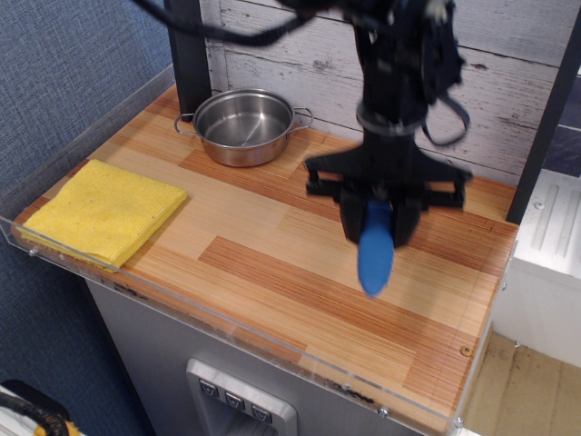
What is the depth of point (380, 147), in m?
0.321
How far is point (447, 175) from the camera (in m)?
0.338
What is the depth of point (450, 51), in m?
0.284
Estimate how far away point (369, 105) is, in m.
0.308
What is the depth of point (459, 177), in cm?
33.7
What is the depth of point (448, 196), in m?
0.351
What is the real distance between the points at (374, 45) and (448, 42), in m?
0.044
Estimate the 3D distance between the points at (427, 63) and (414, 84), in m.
0.020
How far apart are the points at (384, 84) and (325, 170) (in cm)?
7.5
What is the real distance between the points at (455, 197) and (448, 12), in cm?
12.6
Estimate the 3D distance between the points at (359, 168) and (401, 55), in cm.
8.1
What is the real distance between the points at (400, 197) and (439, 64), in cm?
9.8
